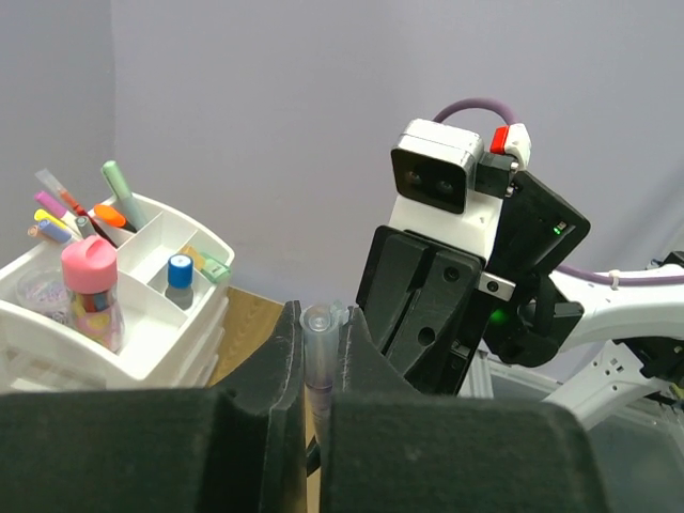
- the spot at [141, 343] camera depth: 44.7cm
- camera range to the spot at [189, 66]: 67.2cm
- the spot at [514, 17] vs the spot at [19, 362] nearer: the spot at [19, 362]
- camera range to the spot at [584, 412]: 50.9cm
